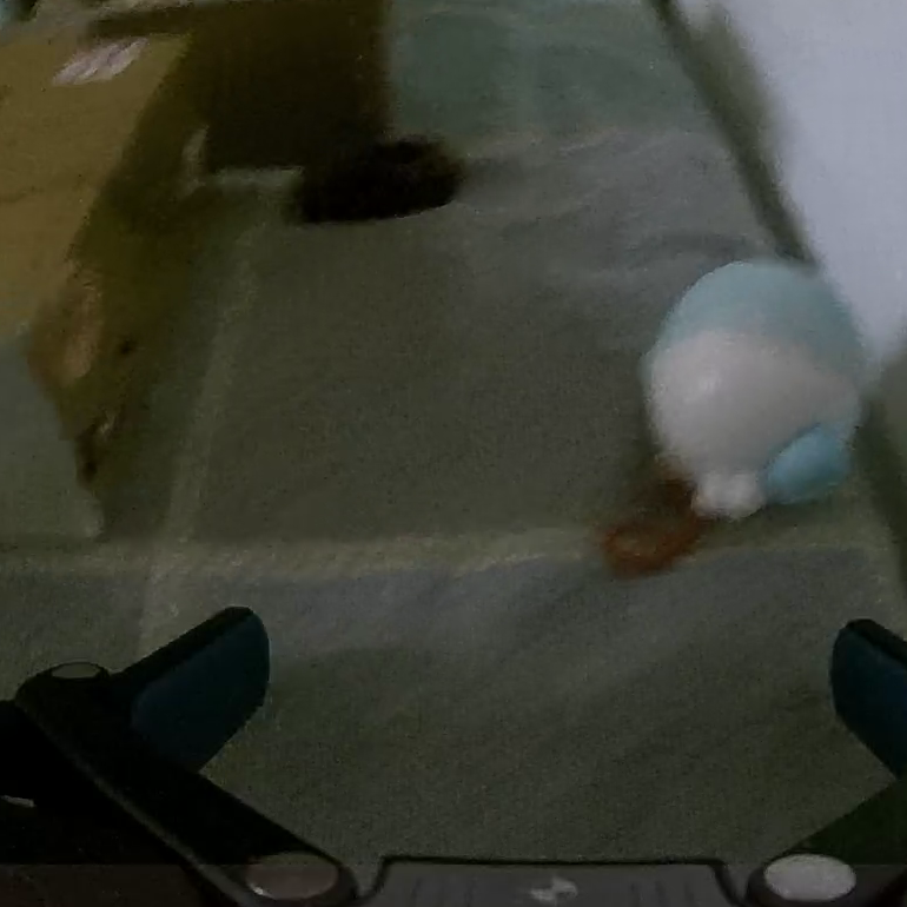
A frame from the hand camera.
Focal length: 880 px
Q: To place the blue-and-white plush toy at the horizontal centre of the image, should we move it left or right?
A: left
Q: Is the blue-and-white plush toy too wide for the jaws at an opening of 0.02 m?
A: yep
